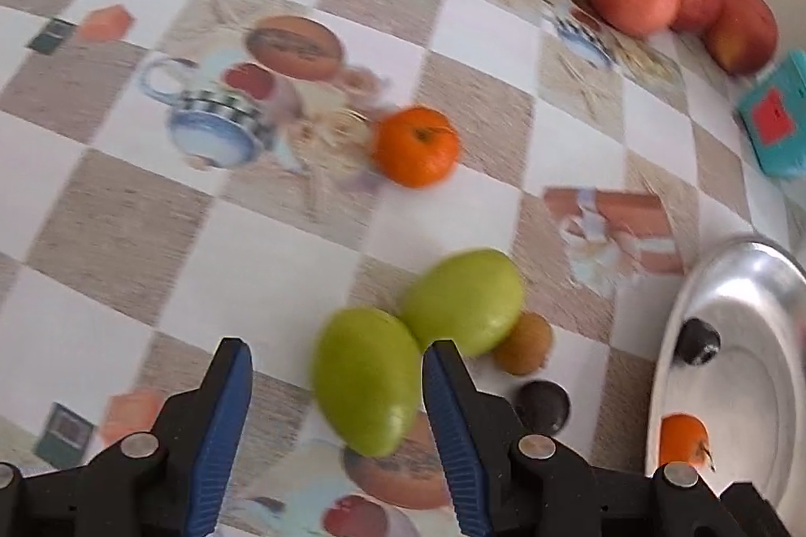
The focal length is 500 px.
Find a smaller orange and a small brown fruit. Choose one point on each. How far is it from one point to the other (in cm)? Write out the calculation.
Smaller orange: pixel (415, 144), depth ≈ 20.1 cm
Small brown fruit: pixel (528, 342), depth ≈ 18.1 cm
Gap across the image ≈ 9.0 cm
Depth gap = 20.1 - 18.1 = 2.0 cm
Total distance = sqrt(gap across the image^2 + depth gap^2) = sqrt(9.0^2 + 2.0^2) = 9.2 cm
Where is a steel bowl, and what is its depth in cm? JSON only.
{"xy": [736, 393], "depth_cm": 21.1}
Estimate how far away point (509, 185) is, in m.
0.232
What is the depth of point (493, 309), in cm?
17.2
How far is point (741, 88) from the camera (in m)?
0.324
